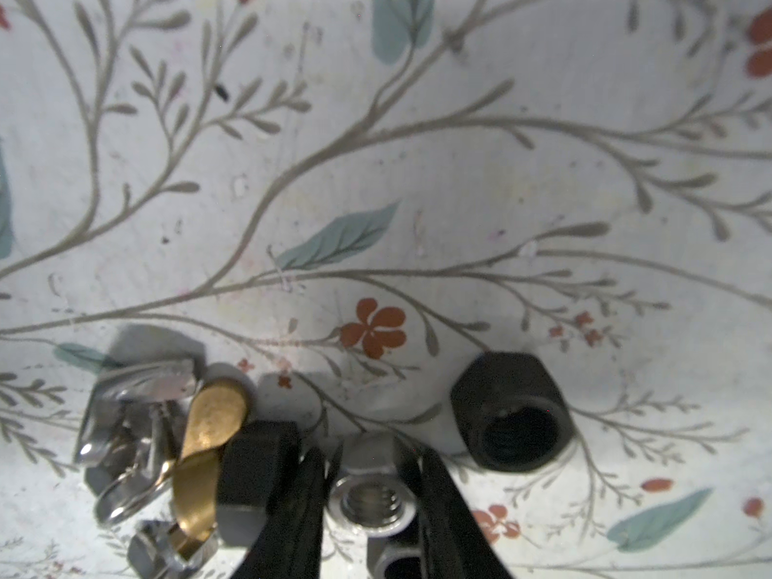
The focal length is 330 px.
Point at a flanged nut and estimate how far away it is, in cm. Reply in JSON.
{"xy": [375, 466], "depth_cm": 8.1}
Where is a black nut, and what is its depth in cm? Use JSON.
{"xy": [531, 434], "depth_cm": 7.6}
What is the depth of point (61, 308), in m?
0.081
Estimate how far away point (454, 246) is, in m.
0.072
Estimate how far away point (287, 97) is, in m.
0.063
